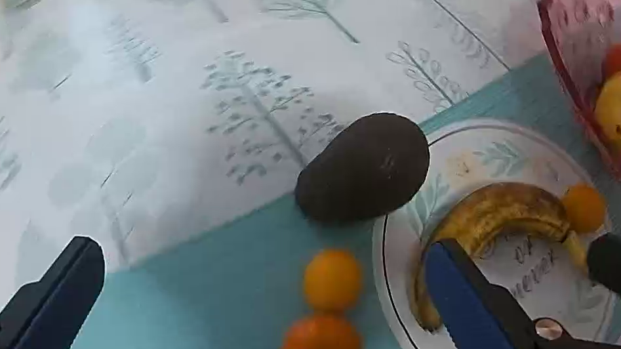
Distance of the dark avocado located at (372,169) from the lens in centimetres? 20.5 cm.
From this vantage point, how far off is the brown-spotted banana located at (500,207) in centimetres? Estimated at 20.4 cm.
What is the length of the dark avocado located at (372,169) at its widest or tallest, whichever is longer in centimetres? Roughly 7.8 cm at its longest.
